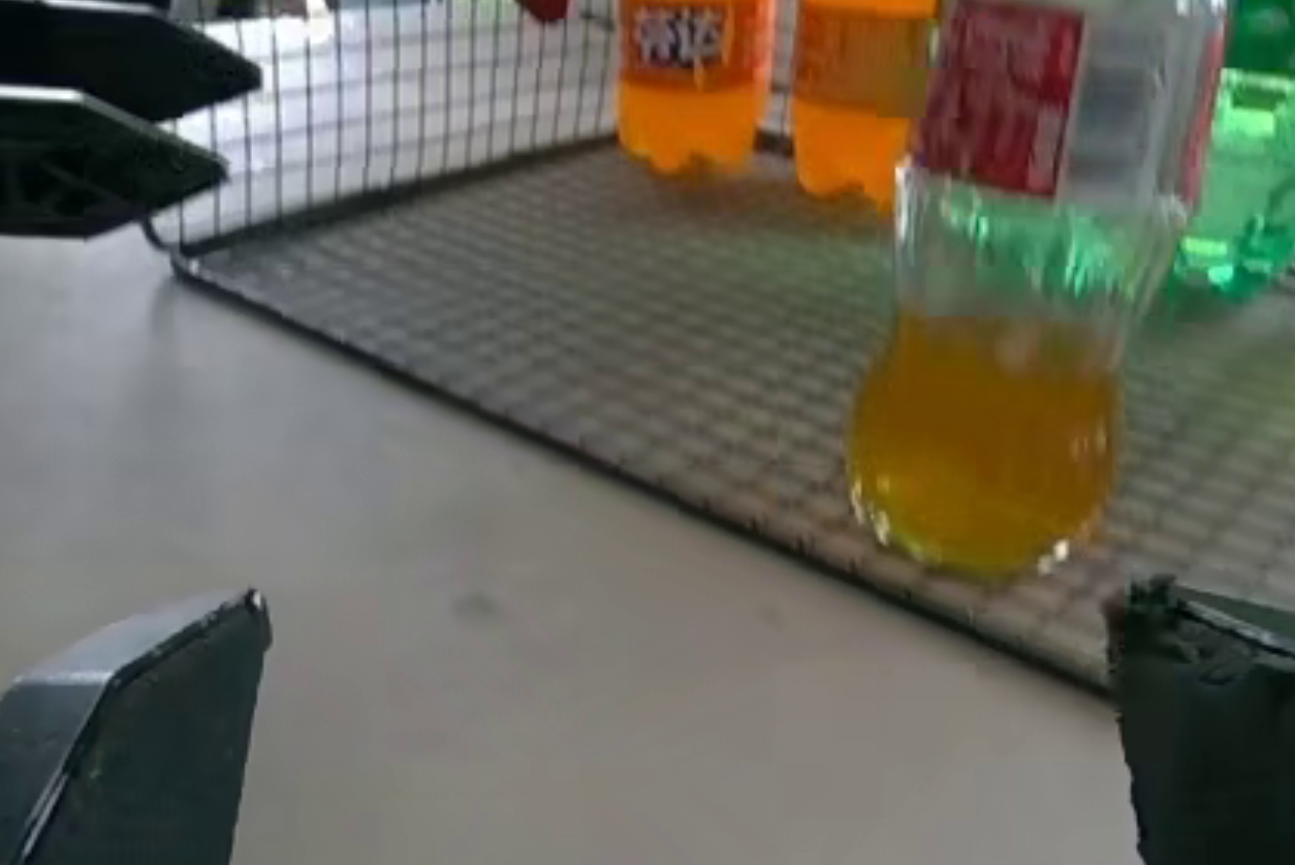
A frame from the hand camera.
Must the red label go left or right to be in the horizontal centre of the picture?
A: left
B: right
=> A
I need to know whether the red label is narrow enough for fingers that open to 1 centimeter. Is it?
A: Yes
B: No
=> B
